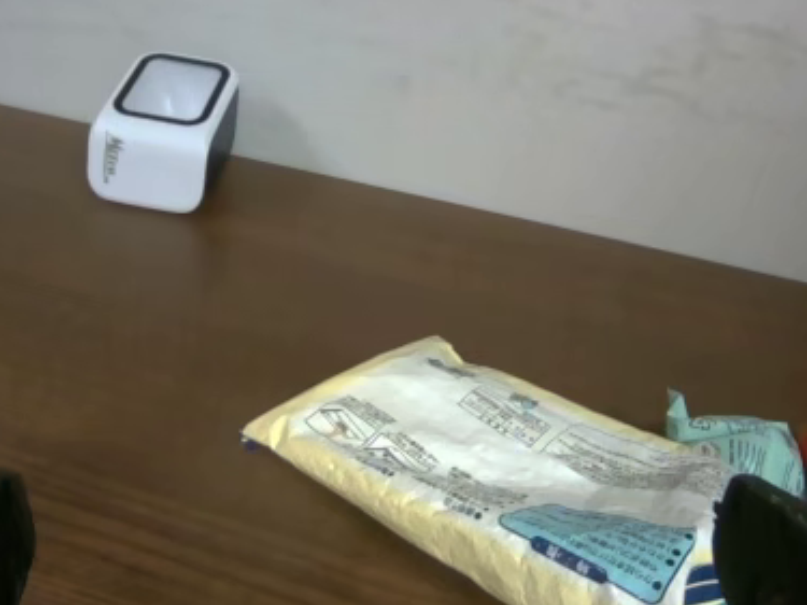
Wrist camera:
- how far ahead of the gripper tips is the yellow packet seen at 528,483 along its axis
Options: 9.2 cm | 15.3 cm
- 15.3 cm
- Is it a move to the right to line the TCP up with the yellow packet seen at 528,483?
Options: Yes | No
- Yes
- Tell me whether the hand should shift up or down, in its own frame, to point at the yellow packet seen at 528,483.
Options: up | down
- down
